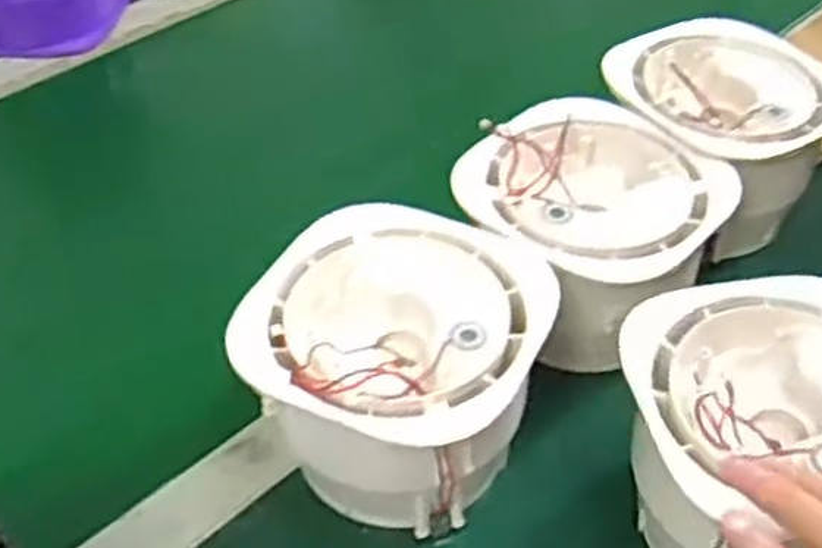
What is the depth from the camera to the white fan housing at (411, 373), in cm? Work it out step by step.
Opposite edges: (444, 216), (341, 515)
Real span across the view: about 16.1 cm
Span in the image = sqrt((444 - 341)^2 + (515 - 216)^2) = 316 px
Focal length: about 990 px
Depth = focal length * real span / span in the image = 990 * 16.1 / 316 = 50.4 cm
